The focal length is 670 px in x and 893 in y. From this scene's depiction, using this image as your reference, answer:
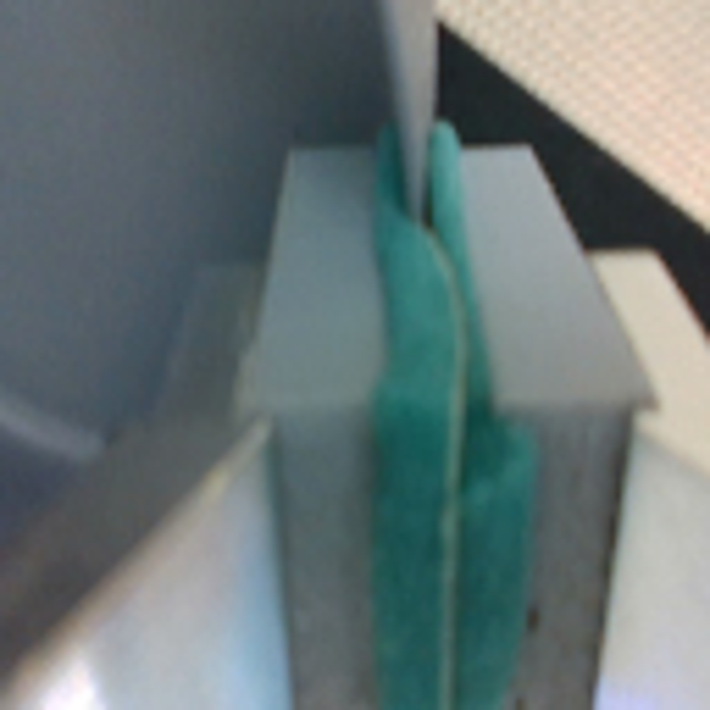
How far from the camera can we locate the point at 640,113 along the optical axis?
0.370 ft

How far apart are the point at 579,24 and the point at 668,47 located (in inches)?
0.60

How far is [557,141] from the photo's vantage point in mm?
116

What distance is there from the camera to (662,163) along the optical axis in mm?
117

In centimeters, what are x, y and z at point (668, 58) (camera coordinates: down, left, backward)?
(-3.7, -5.1, -11.0)

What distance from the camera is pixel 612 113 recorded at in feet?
0.37

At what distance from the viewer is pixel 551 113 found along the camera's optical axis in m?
0.11

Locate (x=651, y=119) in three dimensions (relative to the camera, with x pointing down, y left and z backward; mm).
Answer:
(-30, -49, -113)

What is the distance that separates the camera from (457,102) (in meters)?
0.11

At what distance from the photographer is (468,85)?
0.11m

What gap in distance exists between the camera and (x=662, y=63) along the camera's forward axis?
0.361 ft

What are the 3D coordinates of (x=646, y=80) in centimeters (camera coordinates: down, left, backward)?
(-3.4, -4.7, -11.1)

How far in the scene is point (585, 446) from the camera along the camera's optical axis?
0.197 ft
